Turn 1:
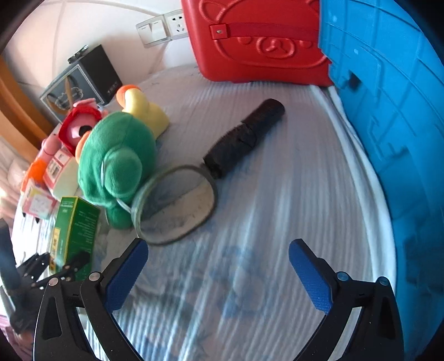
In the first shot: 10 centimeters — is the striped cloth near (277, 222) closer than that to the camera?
no

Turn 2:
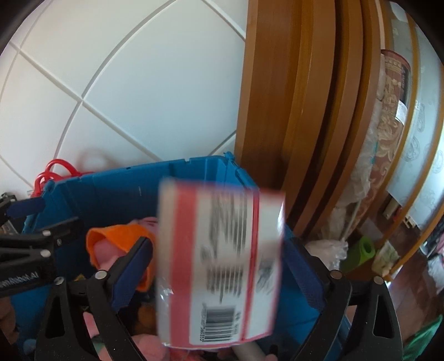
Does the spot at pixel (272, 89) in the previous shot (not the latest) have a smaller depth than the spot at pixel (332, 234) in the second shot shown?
yes

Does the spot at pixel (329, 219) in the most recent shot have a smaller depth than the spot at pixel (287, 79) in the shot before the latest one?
no

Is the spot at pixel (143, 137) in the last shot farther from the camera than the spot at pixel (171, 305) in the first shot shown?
yes

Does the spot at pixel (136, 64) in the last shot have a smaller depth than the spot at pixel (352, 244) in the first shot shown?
no

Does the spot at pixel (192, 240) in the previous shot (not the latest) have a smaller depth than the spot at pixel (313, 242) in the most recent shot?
yes

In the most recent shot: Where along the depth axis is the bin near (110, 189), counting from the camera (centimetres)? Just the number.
28.1

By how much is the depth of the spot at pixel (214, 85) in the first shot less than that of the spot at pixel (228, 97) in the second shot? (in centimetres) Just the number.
11.1

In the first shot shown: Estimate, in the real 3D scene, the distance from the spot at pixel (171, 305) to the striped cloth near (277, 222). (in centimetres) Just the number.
14.7

